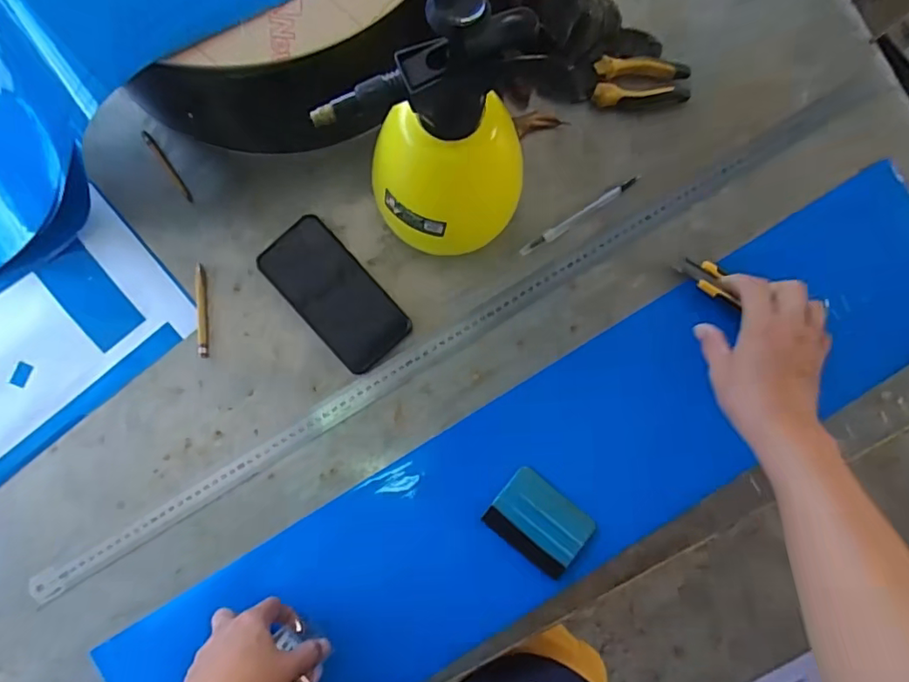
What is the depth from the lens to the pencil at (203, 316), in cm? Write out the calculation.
Opposite edges: (200, 263), (203, 358)
Real size across the view ≈ 9.8 cm
Size in pixels = √((203 - 200)² + (358 - 263)²) = 95 px
Focal length ≈ 560 px
Distance from the camera = focal length · real size / size in pixels = 560 · 9.8 / 95 = 57.8 cm
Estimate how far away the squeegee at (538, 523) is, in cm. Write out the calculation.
Opposite edges: (501, 489), (579, 554)
Real size across the view ≈ 10.3 cm
Size in pixels = √((579 - 501)² + (554 - 489)²) = 102 px
Distance from the camera = focal length · real size / size in pixels = 560 · 10.3 / 102 = 56.5 cm
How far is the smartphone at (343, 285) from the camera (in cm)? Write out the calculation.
Opposite edges: (281, 234), (388, 353)
Real size across the view ≈ 16.5 cm
Size in pixels = √((388 - 281)² + (353 - 234)²) = 160 px
Distance from the camera = focal length · real size / size in pixels = 560 · 16.5 / 160 = 57.8 cm
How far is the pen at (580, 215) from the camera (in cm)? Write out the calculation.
Opposite edges: (521, 254), (638, 177)
Real size across the view ≈ 14.9 cm
Size in pixels = √((638 - 521)² + (254 - 177)²) = 140 px
Distance from the camera = focal length · real size / size in pixels = 560 · 14.9 / 140 = 59.6 cm
